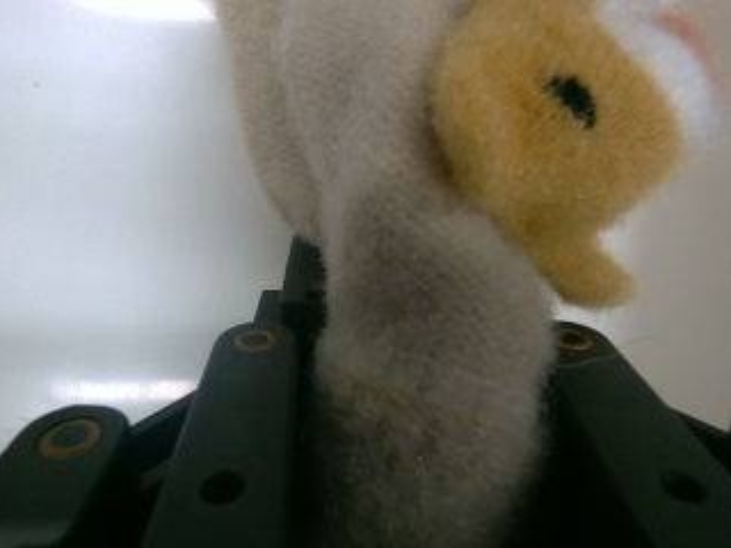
<question>Which has the larger distance to the camera, the spot at (729, 366) or the spot at (21, 147)?</question>
<answer>the spot at (729, 366)</answer>
<question>Would you say the tub wall at (49, 229) sits under 6 cm away from the camera? Return a boolean.</question>
<answer>false</answer>
<question>The spot at (599, 345) is it farther from camera than the spot at (28, 179)? Return a boolean.</question>
<answer>false</answer>
<question>What's the distance to the spot at (225, 286) from the camera position (cm)?</question>
<answer>about 12.7 cm</answer>
<question>I'd like the distance from the camera to the spot at (19, 227). In cm, please.</question>
<answer>about 11.4 cm</answer>
<question>Can you tell how far the spot at (234, 131) is from the camera (cm)?</question>
<answer>about 12.3 cm</answer>
